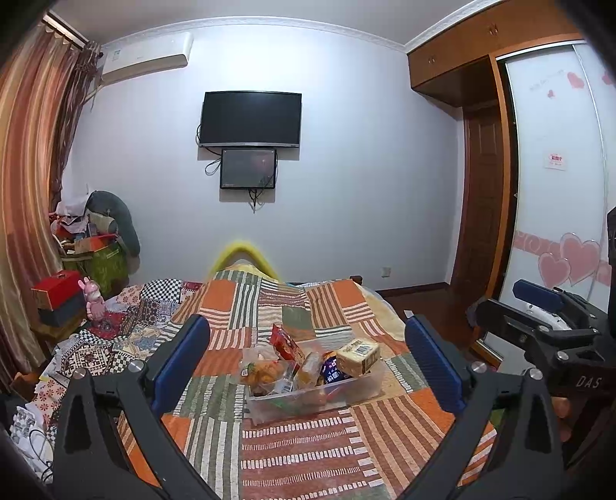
- lens-to-spot at pixel column 330, row 178 distance: 6 feet
- 3D distance between the spot at pixel column 335, row 405 and the spot at pixel column 431, row 240: 7 feet
- the spot at pixel column 305, row 268 camera range: 6 feet
- deeper object, the spot at pixel column 431, row 240 vs the spot at pixel column 183, row 110: the spot at pixel column 431, row 240
- the spot at pixel column 471, row 232 camera range: 6 feet
- distance the spot at pixel column 330, row 178 to the spot at pixel column 183, row 110: 4 feet
- d(the spot at pixel column 471, row 232, the spot at pixel column 191, row 397): 8 feet
